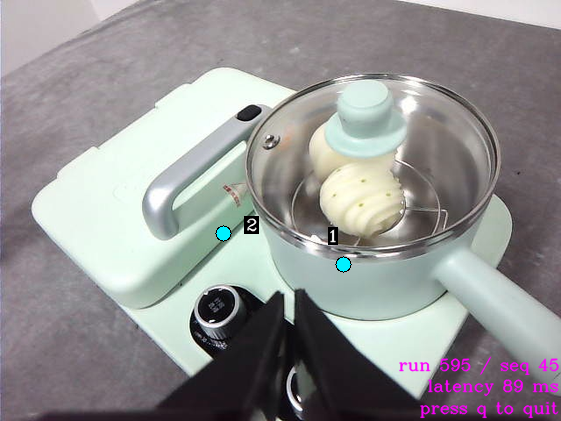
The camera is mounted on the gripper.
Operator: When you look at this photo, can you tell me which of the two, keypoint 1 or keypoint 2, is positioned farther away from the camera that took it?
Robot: keypoint 2
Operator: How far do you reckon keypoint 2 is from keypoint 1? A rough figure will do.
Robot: 14 centimetres
